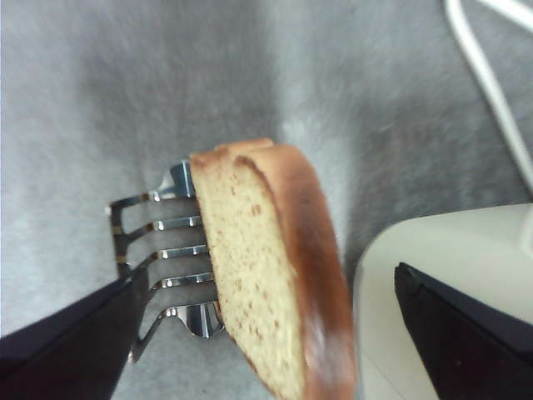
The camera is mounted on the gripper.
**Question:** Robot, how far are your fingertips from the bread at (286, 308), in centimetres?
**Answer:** 1.2

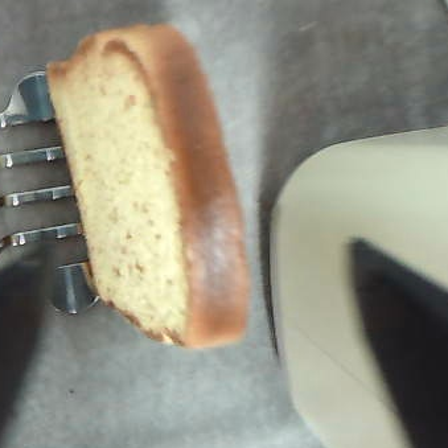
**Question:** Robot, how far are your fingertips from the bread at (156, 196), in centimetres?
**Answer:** 4.9

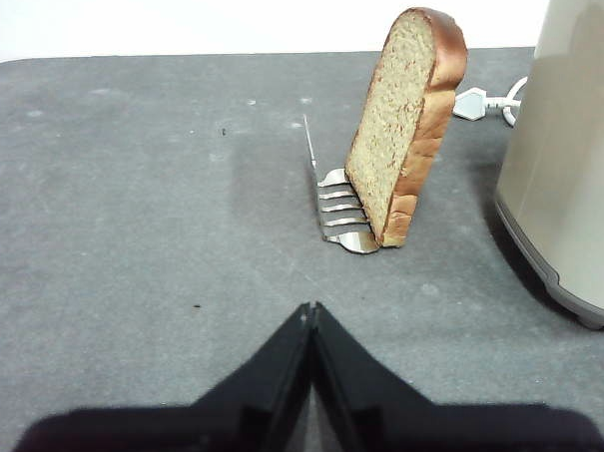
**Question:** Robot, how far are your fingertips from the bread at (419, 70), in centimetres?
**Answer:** 19.4

